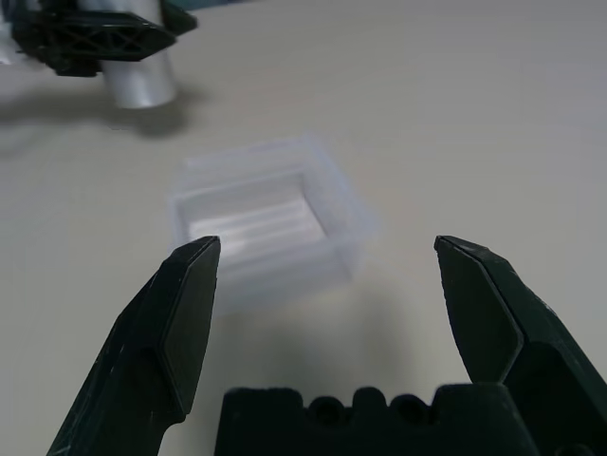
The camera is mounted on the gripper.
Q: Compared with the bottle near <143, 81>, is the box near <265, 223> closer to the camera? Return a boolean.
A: true
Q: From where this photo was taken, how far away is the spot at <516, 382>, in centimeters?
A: 8.0
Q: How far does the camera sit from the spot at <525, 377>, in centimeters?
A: 7.9
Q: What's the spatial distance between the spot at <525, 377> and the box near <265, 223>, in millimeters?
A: 197
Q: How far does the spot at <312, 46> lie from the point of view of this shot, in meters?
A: 0.564
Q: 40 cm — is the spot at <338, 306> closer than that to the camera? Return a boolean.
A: true
